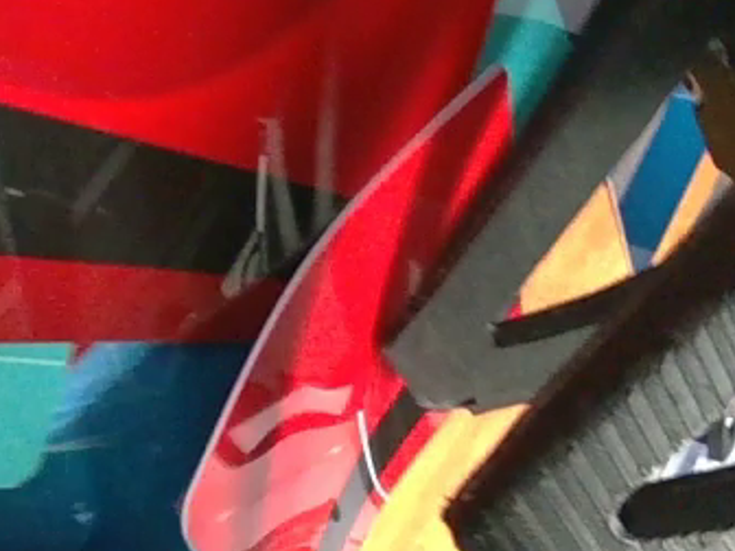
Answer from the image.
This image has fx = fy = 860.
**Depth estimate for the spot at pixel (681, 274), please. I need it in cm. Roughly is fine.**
around 7 centimetres

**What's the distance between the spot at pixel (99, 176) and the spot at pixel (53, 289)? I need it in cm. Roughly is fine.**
around 1 centimetre

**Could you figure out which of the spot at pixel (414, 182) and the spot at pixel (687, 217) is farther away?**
the spot at pixel (687, 217)

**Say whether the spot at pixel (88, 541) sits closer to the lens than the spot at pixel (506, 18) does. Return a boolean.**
true

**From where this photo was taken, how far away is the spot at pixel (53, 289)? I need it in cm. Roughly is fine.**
around 7 centimetres

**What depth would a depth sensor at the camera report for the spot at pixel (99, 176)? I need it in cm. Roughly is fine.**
around 8 centimetres

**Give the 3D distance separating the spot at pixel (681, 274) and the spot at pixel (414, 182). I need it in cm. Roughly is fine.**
around 5 centimetres

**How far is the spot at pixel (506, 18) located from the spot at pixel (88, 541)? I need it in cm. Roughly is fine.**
around 9 centimetres

